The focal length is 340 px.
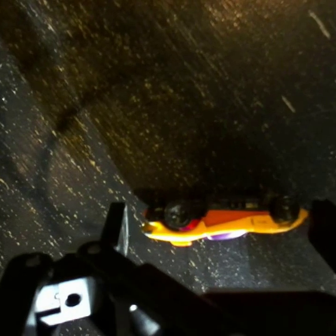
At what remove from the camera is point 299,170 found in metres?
0.169

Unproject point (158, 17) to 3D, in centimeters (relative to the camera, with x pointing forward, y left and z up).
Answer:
(16.0, 0.5, 7.0)

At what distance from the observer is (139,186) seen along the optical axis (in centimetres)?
16.9

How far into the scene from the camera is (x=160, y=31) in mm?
161

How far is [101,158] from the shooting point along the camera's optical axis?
0.167 meters

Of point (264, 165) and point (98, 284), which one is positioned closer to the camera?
point (98, 284)

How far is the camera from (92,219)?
0.560 feet

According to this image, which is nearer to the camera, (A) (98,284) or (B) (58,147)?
(A) (98,284)

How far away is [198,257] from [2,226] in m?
0.101

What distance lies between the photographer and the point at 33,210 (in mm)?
170

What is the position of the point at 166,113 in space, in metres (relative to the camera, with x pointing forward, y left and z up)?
(0.165, 0.001, 0.026)

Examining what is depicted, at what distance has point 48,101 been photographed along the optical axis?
0.535 ft

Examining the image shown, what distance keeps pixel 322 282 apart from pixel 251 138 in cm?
8.2

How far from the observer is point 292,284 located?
0.176 m

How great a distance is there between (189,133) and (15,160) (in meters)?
0.087

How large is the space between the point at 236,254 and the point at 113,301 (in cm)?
9.1

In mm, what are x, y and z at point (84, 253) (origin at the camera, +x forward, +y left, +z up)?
(111, 27, -28)

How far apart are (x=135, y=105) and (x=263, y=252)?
97 mm

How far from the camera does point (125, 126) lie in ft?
0.542

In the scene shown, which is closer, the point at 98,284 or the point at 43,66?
the point at 98,284

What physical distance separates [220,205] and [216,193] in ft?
0.048
